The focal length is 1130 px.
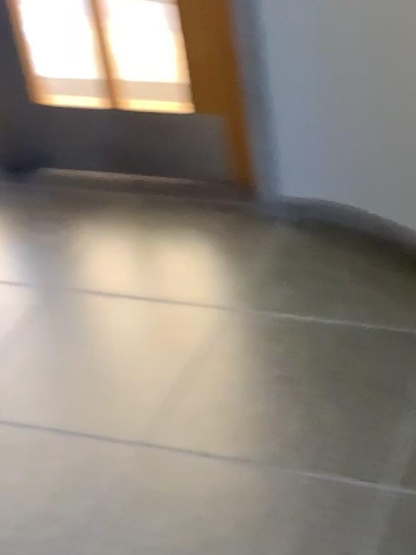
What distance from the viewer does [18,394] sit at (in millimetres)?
3616

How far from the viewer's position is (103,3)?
4.32m

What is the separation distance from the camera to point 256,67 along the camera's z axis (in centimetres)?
404

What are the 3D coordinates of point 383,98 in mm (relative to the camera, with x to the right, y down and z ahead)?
(591, -604, 3776)

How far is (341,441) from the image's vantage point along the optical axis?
324 cm

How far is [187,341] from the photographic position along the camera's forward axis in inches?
147

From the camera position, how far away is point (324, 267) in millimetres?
3987

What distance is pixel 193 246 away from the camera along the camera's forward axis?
4.21 m

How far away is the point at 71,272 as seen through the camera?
13.7ft

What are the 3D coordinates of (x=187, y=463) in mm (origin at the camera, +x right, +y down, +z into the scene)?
(-55, 518, 3255)

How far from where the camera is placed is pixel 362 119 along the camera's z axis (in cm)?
391
